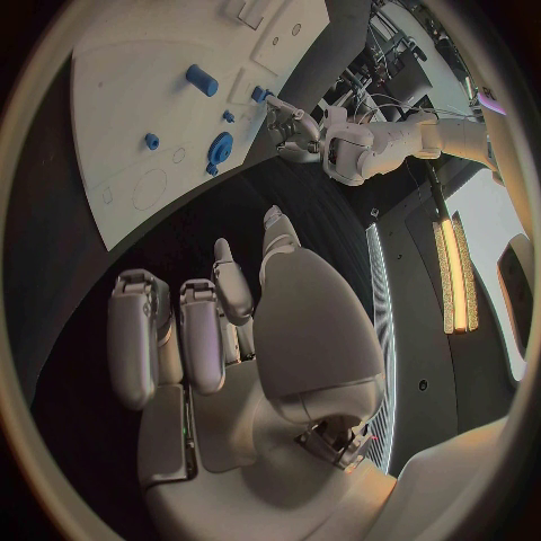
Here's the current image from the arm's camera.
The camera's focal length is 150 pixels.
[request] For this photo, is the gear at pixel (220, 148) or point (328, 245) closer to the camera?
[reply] The gear at pixel (220, 148).
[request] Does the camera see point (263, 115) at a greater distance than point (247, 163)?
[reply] No.
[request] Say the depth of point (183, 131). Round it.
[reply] 16 cm.
